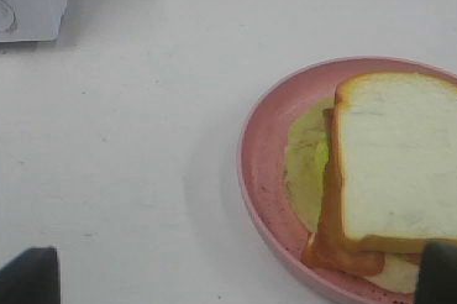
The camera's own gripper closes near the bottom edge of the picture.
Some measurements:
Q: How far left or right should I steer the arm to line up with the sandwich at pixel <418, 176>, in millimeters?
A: Probably 115 millimeters to the right.
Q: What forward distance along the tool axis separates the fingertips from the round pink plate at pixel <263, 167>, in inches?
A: 11.6 inches forward.
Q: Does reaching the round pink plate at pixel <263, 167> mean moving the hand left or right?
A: The answer is right.
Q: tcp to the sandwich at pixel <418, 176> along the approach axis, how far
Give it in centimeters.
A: Around 24.1 centimeters forward.
